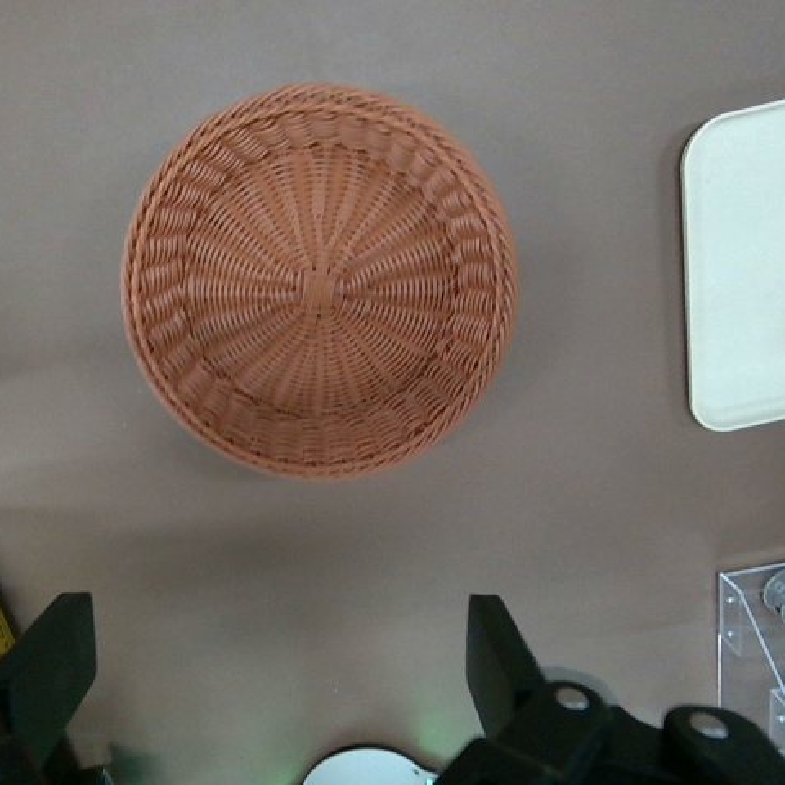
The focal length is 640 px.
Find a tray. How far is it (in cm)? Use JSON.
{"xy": [771, 260], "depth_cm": 52.2}
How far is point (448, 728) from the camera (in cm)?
68.7
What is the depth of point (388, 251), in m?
0.502
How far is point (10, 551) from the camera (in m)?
0.604
